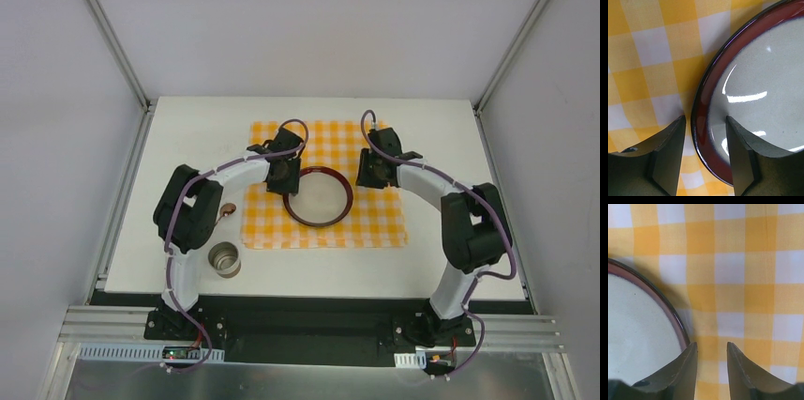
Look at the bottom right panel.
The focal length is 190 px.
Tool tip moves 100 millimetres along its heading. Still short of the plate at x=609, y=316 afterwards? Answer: no
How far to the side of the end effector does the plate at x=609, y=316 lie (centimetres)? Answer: left: 11 centimetres
